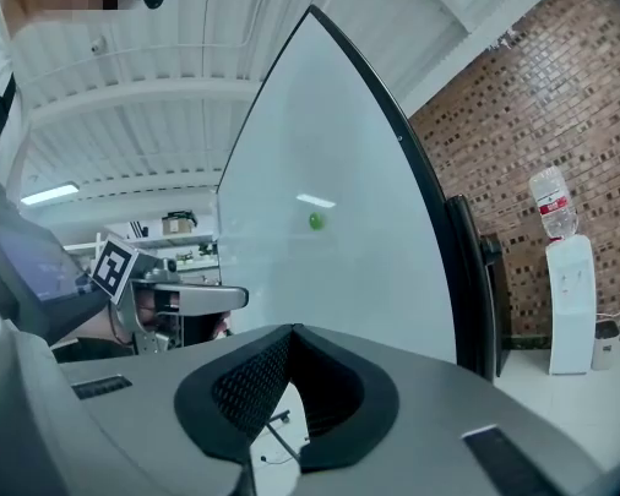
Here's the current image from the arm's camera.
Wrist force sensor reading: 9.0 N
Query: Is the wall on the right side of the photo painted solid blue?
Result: No, it's brick.
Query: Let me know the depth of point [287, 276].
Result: 51.7 centimeters.
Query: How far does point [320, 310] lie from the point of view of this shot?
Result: 41.1 centimeters.
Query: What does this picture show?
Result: A wide-angle view past a grey and black gripper shows a large whiteboard with a small round green object on it, a second gripper-like device with a square black-and-white marker at left, and a water dispenser by a brick wall at right.
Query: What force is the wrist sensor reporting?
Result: 9.0 N
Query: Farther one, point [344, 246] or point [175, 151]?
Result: Point [175, 151].
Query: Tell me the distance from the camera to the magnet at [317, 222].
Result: 39.2 centimeters.
